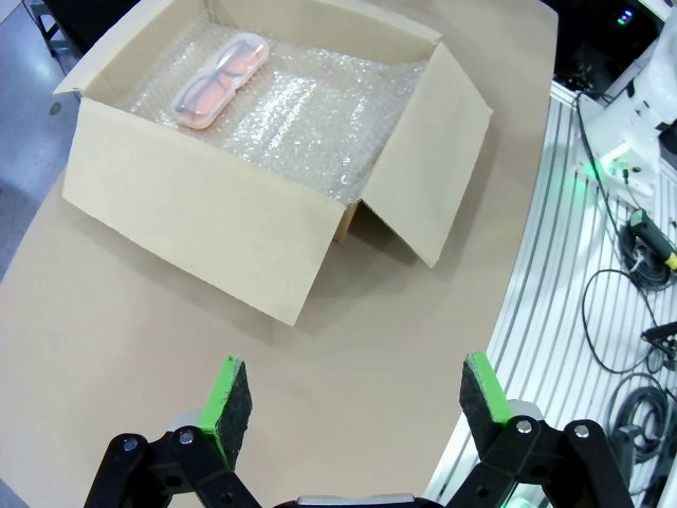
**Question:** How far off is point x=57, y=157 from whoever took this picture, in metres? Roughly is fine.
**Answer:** Around 1.42 m.

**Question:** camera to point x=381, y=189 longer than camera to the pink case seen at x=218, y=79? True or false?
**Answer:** false

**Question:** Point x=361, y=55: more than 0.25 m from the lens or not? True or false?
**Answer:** true

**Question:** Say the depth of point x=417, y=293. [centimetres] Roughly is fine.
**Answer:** Point x=417, y=293 sits about 42 cm away.

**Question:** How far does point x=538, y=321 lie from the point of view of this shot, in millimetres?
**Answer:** Its depth is about 573 mm.

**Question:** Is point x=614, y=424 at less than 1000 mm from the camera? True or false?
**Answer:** true

